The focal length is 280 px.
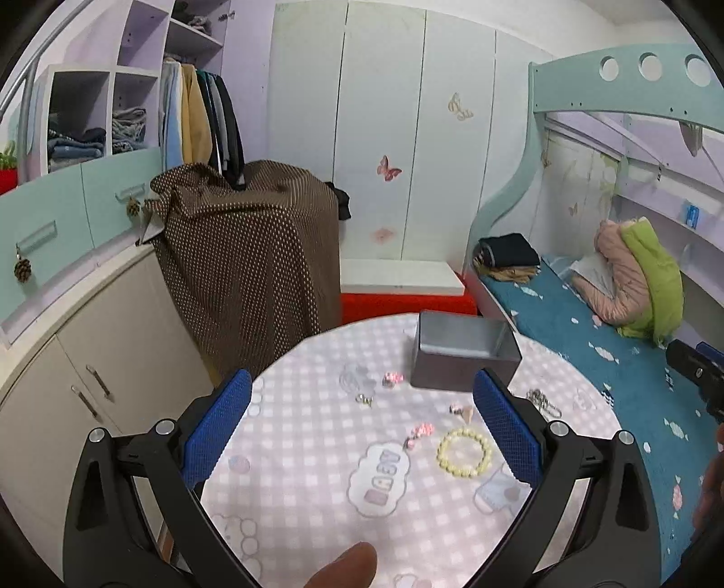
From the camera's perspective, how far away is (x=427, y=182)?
133.3 centimetres

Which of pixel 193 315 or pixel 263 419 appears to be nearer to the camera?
pixel 263 419

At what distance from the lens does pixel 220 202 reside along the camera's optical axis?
0.663m

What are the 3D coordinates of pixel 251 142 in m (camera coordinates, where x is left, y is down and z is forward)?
(0.541, -0.726, 1.138)

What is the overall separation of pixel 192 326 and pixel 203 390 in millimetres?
292

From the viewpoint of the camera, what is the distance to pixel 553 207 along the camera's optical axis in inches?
53.33

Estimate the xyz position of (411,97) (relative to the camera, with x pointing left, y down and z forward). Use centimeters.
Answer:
(-23.9, -95.0, 111.2)

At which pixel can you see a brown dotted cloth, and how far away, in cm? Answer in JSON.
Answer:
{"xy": [254, 258], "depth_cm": 69.7}

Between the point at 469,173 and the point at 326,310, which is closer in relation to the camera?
the point at 326,310

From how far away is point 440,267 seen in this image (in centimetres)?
147.9

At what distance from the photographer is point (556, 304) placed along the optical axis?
3.610ft

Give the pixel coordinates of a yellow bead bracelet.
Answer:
(464,447)

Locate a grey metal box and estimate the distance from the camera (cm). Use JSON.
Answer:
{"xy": [462, 358], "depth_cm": 32.3}

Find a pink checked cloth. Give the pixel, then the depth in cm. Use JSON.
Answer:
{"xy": [317, 475], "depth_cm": 24.3}

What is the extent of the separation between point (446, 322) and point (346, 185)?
1.118 meters

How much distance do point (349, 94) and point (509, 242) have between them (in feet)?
3.616

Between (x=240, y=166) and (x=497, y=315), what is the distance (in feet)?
4.492

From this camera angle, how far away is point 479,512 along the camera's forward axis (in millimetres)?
198

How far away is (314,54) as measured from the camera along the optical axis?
38.36 inches

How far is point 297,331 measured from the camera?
2.551 feet

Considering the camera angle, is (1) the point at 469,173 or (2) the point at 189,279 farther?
(1) the point at 469,173
